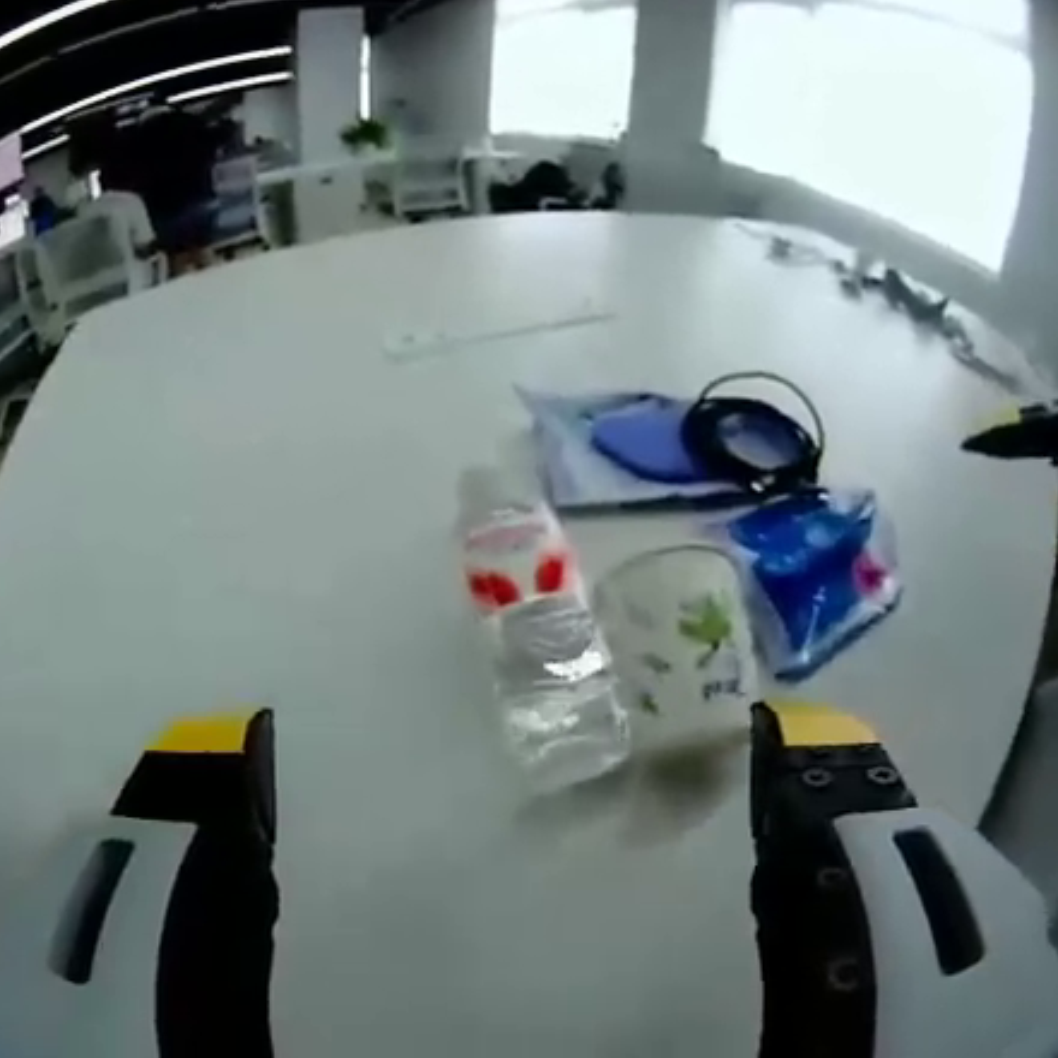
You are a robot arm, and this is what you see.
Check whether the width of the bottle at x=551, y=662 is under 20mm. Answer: No.
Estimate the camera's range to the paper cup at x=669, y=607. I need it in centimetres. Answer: That's 19.2cm.
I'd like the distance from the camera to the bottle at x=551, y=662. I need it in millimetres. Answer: Approximately 188mm.
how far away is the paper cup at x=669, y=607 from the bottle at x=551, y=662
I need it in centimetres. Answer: I get 5.1cm.
